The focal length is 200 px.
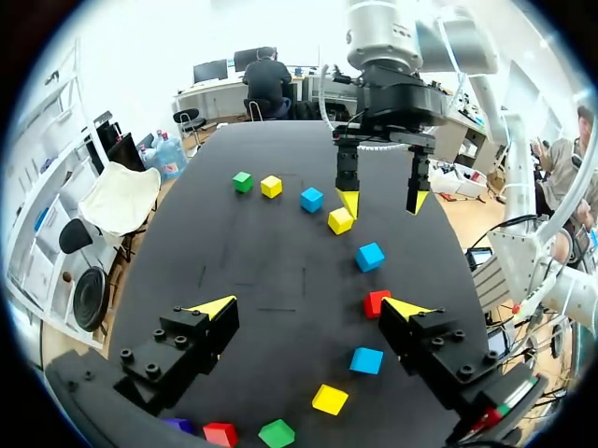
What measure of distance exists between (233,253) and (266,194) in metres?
0.143

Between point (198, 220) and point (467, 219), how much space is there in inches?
81.84

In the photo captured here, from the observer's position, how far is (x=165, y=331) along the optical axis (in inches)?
2.28

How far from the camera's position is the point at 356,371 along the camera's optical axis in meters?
0.183

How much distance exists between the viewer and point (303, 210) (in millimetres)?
375

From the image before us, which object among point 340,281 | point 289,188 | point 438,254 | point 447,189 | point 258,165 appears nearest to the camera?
point 340,281

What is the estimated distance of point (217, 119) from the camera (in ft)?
8.790

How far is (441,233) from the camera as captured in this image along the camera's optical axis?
0.349 m

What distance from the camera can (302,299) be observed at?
26.7 centimetres

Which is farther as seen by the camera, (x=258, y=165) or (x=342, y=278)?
(x=258, y=165)

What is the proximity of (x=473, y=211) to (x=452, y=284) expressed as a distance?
196.4 centimetres

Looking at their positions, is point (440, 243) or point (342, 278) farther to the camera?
point (440, 243)

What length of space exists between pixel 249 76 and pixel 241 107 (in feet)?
4.373

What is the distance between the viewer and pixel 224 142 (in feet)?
1.850

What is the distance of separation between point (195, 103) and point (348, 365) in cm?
361.6

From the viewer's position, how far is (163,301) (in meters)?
0.241

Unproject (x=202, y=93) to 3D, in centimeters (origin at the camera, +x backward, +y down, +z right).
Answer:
(-229.8, -219.0, -172.1)

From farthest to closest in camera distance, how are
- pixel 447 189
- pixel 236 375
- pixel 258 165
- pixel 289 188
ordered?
pixel 447 189
pixel 258 165
pixel 289 188
pixel 236 375

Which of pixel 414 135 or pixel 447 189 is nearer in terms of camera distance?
pixel 414 135

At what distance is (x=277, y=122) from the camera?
2.164 ft

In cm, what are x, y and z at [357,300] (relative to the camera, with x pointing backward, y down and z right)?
(-26.7, 10.5, 7.2)

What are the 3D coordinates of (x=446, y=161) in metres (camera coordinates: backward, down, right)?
(-1.645, -0.713, 1.479)

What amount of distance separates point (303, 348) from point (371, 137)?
0.882ft
